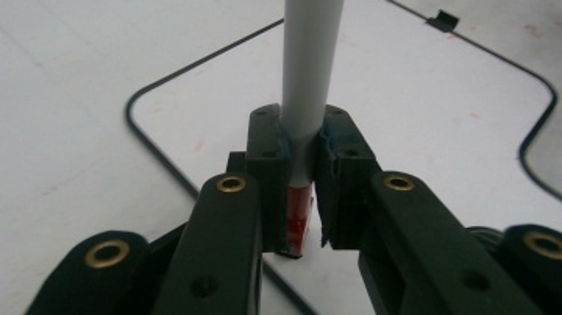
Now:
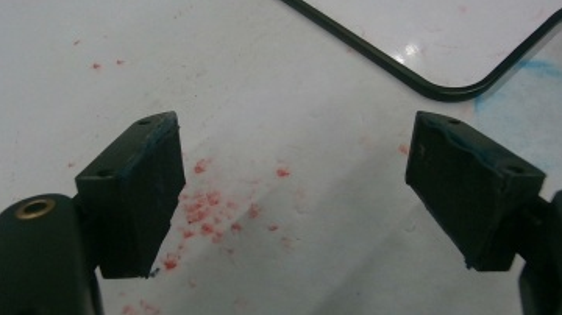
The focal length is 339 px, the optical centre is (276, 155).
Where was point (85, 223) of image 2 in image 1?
on the gripper
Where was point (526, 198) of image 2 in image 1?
on the gripper
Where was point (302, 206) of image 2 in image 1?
out of view
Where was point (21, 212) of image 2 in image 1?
on the gripper
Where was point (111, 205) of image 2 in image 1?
on the gripper
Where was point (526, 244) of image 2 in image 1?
on the gripper
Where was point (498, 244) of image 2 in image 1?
on the gripper
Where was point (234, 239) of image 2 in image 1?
out of view
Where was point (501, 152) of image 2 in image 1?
on the gripper
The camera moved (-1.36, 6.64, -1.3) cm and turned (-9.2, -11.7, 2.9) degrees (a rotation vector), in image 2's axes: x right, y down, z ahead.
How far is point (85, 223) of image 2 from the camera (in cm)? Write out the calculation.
In image 1: it moves with the camera, so can't triangulate
Estimated depth ≈ 7.2 cm
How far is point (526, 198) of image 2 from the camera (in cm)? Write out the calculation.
In image 1: it moves with the camera, so can't triangulate
Estimated depth ≈ 6.9 cm
